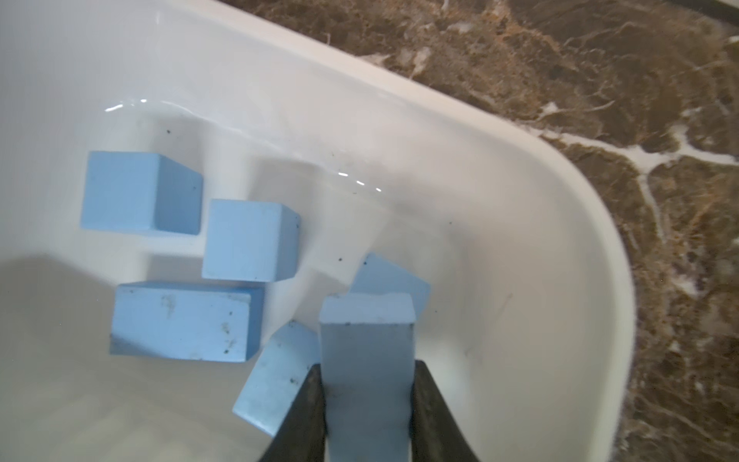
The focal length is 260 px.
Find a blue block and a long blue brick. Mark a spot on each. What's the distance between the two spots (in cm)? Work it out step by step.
Blue block: pixel (142, 191), depth ≈ 10.5 cm
Long blue brick: pixel (368, 349), depth ≈ 7.5 cm
Difference across the image ≈ 10.3 cm
Depth difference = 10.5 - 7.5 = 3.0 cm
Straight-line distance = sqrt(difference across the image^2 + depth difference^2) = sqrt(10.3^2 + 3.0^2) = 10.7 cm
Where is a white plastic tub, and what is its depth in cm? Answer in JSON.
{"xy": [188, 81], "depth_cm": 11.7}
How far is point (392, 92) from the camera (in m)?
0.073
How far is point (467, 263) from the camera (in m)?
0.134
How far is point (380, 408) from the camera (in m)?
0.080
